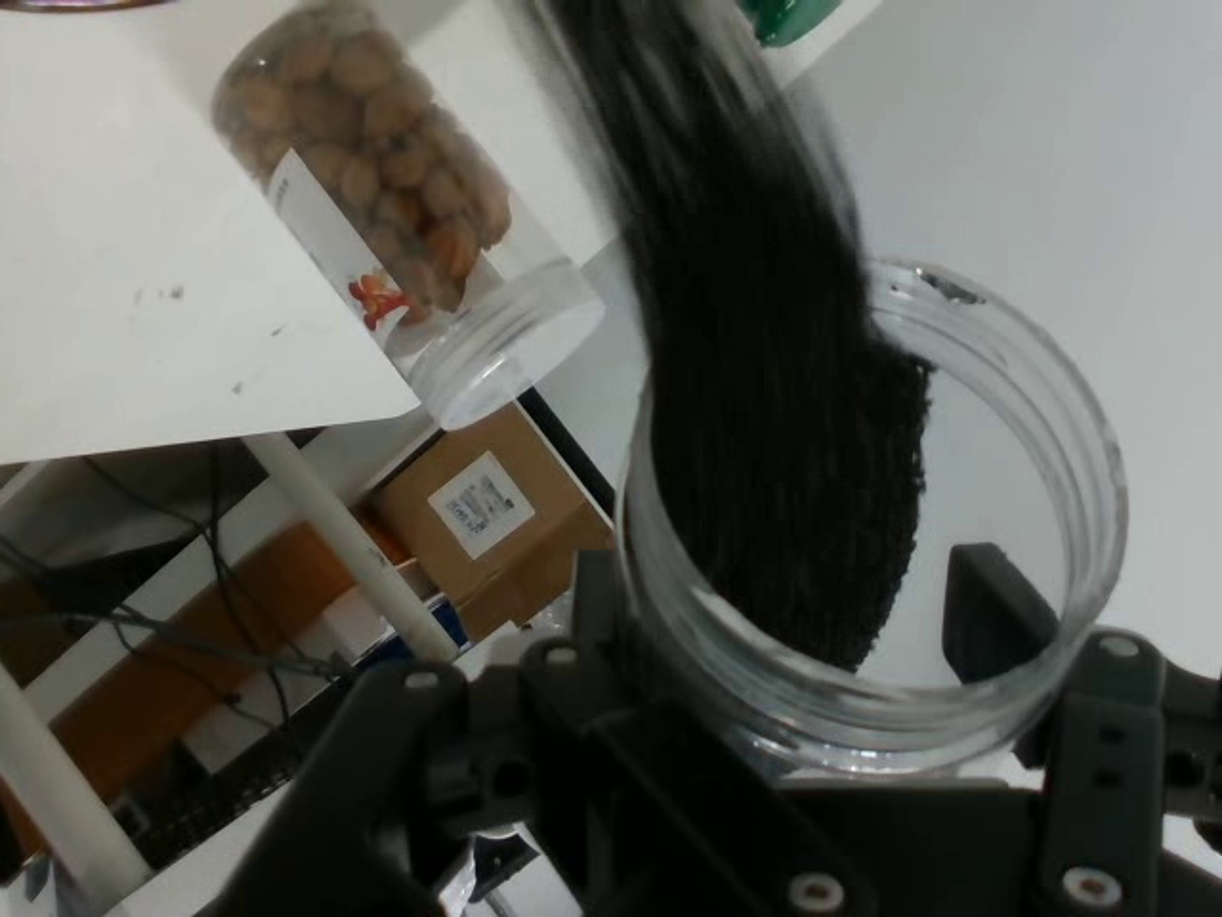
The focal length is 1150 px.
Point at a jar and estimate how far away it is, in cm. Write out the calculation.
Position in the image: (375, 176)
Edge pixels: (321, 268), (477, 146)
Size in the image = √((477 - 321)² + (268 - 146)²) = 198 px
Physical size ≈ 6.0 cm
Depth = focal length × physical size / size in the image = 1150 × 6.0 / 198 = 34.8 cm
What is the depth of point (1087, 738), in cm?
11.6
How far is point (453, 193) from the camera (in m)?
0.340
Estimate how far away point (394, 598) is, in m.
1.204
